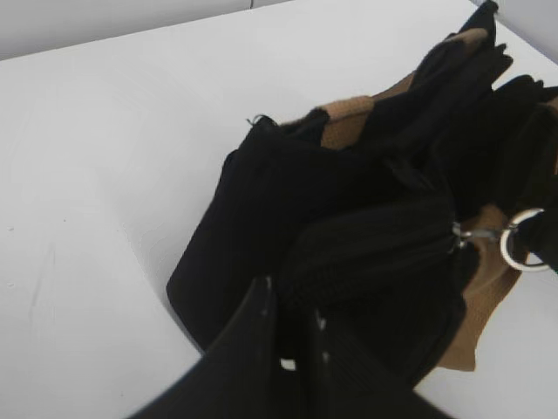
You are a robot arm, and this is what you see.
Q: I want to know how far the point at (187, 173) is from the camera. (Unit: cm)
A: around 36.9 centimetres
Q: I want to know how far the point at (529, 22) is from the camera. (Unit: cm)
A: around 68.3 centimetres
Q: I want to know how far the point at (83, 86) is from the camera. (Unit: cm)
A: around 39.0 centimetres
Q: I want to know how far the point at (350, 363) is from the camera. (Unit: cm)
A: around 7.7 centimetres
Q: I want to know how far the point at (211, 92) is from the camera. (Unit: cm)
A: around 43.0 centimetres
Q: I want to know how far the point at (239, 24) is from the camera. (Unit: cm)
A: around 50.3 centimetres
